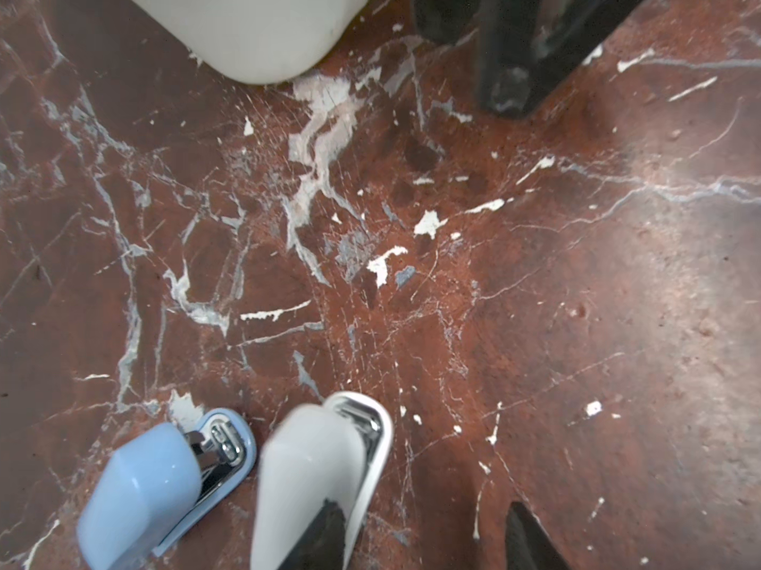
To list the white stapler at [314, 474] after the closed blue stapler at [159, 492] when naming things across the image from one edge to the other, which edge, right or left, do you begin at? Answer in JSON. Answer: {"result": "left"}
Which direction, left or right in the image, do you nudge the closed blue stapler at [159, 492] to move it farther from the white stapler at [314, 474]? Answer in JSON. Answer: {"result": "left"}
